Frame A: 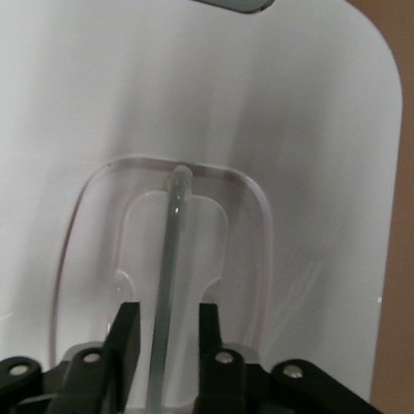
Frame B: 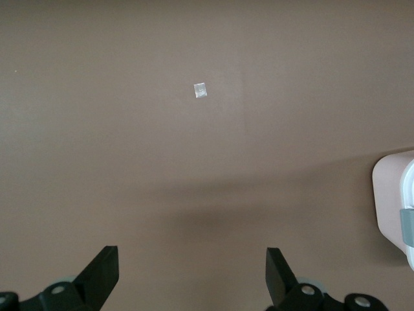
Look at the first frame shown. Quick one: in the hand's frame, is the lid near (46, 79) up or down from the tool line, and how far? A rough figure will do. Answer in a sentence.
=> From the hand camera's perspective, the lid near (46, 79) is offset from the gripper centerline by 11 centimetres up.
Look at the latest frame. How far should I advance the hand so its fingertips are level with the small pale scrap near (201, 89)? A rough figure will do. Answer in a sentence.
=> The gripper's remaining advance to be level with the small pale scrap near (201, 89) is 39 centimetres.
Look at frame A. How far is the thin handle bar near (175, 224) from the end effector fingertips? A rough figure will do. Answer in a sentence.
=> The thin handle bar near (175, 224) sits 5 centimetres from the gripper's fingertips.
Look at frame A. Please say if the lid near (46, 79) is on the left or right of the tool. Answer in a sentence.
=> The lid near (46, 79) is positioned to the gripper's left.
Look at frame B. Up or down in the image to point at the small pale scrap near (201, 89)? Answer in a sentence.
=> To be aimed dead at the small pale scrap near (201, 89), I should move in my camera view up.
